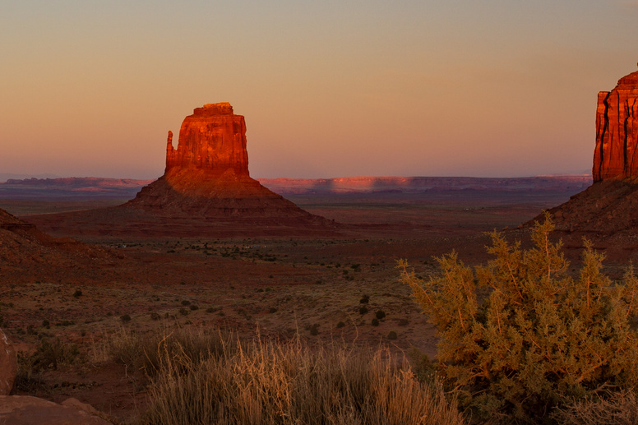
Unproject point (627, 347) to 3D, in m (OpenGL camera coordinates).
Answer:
(3.01, -1.33, -8.32)

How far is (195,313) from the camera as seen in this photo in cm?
2618

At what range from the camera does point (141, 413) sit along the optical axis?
7.12 m

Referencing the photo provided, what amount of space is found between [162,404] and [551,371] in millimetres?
4061

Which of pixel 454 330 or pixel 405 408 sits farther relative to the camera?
pixel 454 330

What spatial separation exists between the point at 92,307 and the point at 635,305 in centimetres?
2449

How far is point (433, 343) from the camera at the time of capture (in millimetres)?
18446

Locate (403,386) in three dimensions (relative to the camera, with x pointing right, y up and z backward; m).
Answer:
(0.66, -1.42, -6.54)

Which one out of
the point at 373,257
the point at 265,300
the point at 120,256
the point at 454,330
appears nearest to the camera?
the point at 454,330

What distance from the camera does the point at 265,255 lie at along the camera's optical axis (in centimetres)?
6700

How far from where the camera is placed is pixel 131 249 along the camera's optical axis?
6802 cm

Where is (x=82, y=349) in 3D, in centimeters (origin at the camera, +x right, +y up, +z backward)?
(-508, -297, -1599)

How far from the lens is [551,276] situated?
360 inches

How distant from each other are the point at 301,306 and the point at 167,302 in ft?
21.4

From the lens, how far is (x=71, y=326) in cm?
2268

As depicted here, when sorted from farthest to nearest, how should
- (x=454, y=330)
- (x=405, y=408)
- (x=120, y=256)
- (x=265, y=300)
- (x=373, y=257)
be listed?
(x=373, y=257) → (x=120, y=256) → (x=265, y=300) → (x=454, y=330) → (x=405, y=408)

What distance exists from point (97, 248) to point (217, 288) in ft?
63.3

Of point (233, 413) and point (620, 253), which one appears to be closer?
point (233, 413)

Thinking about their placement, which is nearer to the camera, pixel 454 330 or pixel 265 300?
pixel 454 330

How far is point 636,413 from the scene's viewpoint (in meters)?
7.38

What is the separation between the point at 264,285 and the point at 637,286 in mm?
32566

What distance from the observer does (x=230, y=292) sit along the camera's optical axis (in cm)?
3639

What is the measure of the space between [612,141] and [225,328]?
64.9 metres
